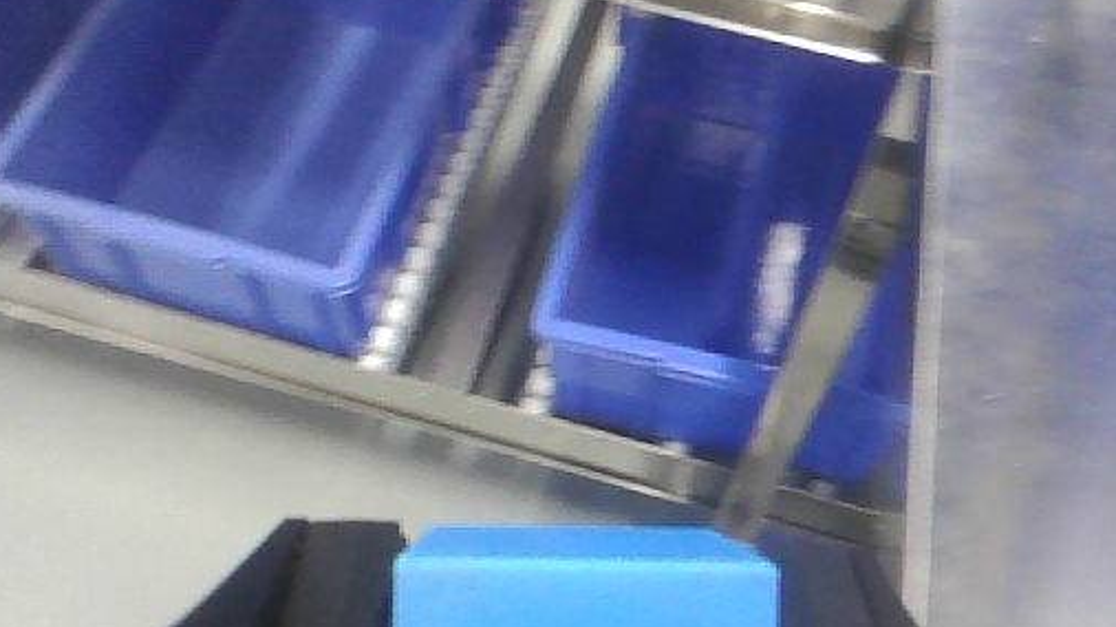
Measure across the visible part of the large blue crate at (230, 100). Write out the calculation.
Real size ~ 36.6 cm
Opposite edges: (85, 33), (425, 191)
Size in the image = sqrt((425 - 85)**2 + (191 - 33)**2) = 375 px
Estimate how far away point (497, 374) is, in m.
1.099
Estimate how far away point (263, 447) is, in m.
1.255
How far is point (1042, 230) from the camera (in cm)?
44.9
